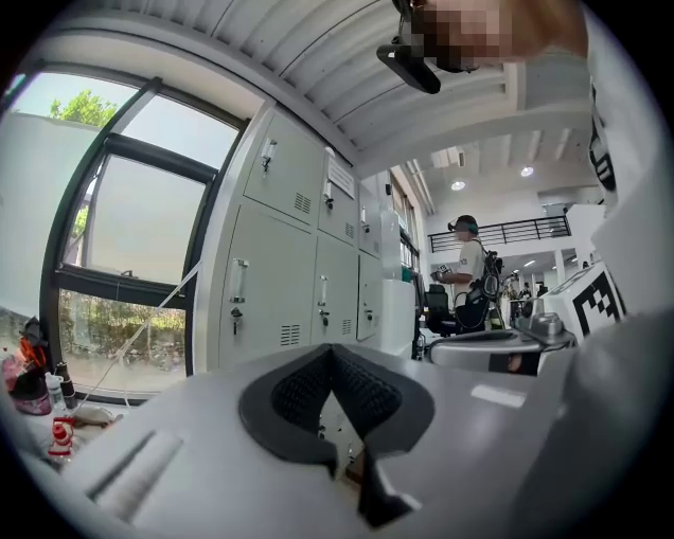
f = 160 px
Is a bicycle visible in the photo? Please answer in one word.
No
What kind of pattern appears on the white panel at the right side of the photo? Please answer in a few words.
A black-and-white blocky square marker
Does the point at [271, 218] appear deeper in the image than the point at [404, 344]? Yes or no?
no
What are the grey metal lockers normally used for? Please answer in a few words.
Securely storing belongings
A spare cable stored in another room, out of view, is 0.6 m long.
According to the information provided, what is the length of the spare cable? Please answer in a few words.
0.6 m
